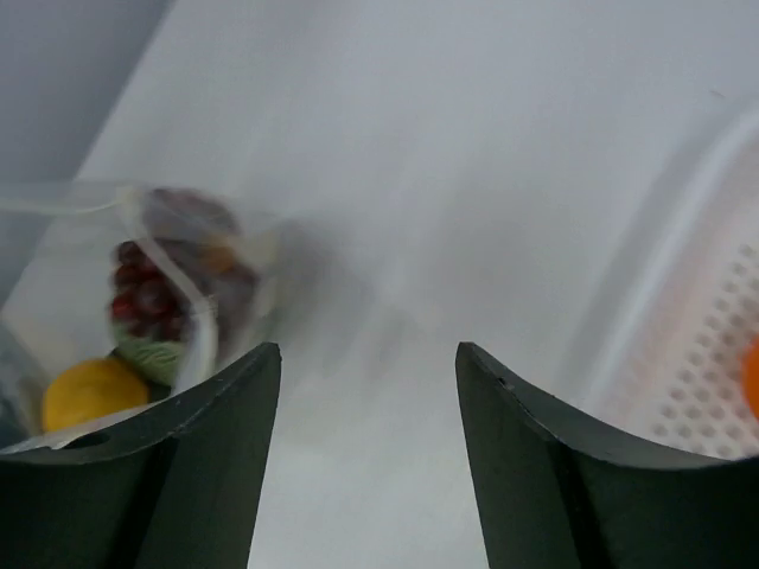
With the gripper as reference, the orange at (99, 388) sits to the left.
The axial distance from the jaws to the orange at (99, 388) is 76mm.
